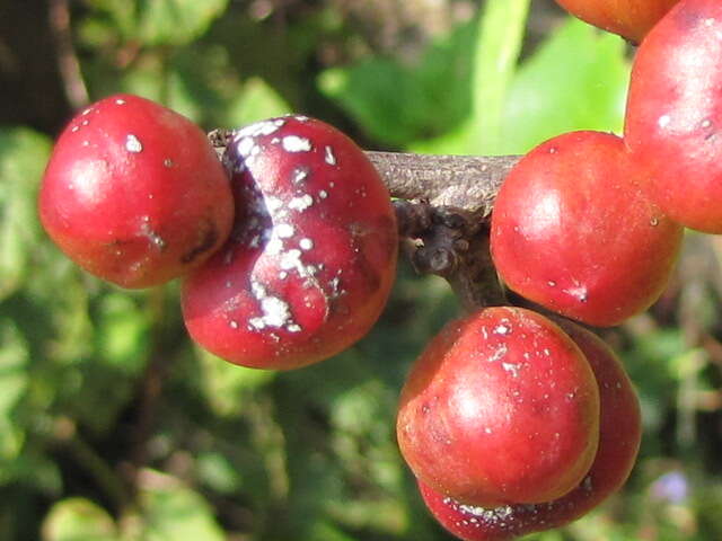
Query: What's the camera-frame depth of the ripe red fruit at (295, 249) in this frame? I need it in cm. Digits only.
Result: 12.0
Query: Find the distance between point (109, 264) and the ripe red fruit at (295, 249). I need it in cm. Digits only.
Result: 1.2
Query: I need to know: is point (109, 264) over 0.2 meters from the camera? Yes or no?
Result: No.
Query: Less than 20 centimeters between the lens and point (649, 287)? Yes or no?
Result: Yes.
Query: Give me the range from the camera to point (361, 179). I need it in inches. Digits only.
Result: 4.8
